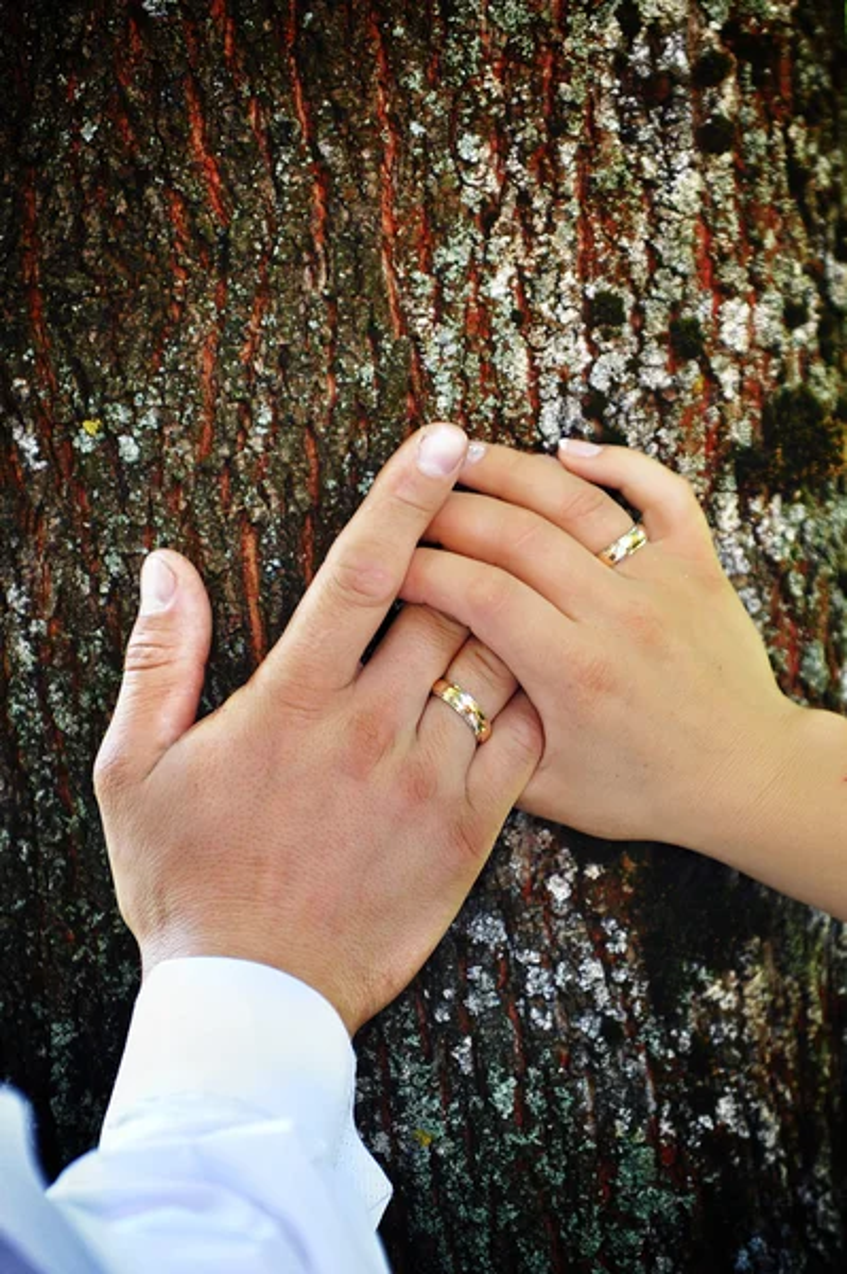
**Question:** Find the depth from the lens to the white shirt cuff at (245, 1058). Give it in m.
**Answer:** approximately 0.363 m

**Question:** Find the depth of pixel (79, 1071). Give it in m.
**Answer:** approximately 0.463 m

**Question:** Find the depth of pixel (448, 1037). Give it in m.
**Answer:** approximately 0.444 m

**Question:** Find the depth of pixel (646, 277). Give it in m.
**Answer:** approximately 0.427 m

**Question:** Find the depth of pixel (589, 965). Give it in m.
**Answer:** approximately 0.440 m

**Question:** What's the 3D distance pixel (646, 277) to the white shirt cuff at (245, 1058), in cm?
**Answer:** approximately 29.5 cm

